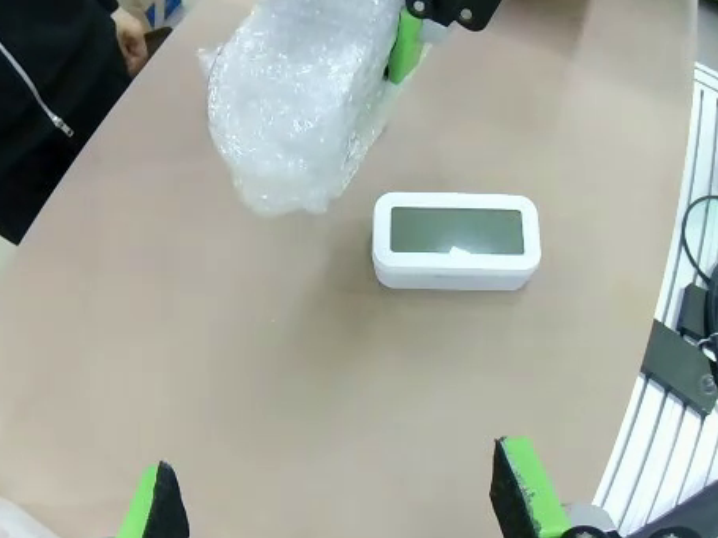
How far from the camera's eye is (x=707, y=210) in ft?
2.206

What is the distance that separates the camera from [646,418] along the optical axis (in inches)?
22.75

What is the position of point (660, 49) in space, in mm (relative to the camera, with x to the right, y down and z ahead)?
(369, -267, 593)

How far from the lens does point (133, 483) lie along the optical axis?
0.431 m

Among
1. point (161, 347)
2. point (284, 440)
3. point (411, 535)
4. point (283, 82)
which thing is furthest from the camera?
point (161, 347)

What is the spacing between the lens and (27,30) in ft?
1.713

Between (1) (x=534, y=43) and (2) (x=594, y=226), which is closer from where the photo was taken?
(2) (x=594, y=226)

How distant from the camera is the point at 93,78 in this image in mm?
645

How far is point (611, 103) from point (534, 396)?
331mm

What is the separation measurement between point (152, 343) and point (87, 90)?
374 mm

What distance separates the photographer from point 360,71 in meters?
0.199

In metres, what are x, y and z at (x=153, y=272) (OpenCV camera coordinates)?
(-0.189, 0.002, 0.505)

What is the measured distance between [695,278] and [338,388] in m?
0.482

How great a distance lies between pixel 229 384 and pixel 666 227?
435 millimetres

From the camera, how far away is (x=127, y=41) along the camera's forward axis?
0.764 meters

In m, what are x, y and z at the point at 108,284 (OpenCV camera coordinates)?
(-0.235, 0.013, 0.501)

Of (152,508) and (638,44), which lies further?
(638,44)

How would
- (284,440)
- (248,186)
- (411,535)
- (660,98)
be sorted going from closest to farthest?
(248,186) → (411,535) → (284,440) → (660,98)

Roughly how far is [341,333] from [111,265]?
23.1cm

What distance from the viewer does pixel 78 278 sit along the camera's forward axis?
0.505 metres

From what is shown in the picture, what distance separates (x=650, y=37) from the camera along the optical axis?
600 millimetres

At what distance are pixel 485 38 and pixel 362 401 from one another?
41.8 centimetres

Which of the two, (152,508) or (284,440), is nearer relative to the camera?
(152,508)
